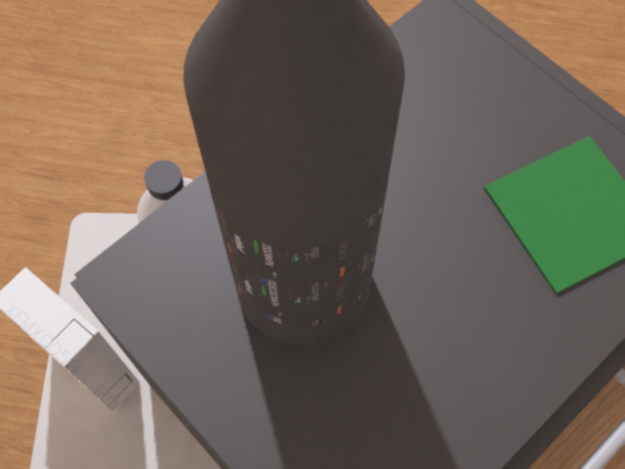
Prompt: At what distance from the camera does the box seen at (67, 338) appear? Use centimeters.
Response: 63.5 centimetres

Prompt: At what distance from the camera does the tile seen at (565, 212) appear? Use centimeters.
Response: 54.8 centimetres

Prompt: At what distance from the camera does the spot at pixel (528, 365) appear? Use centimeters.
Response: 50.8 centimetres

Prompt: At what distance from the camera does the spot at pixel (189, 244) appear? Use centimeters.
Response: 54.3 centimetres

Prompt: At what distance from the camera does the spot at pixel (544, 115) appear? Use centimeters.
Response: 58.4 centimetres

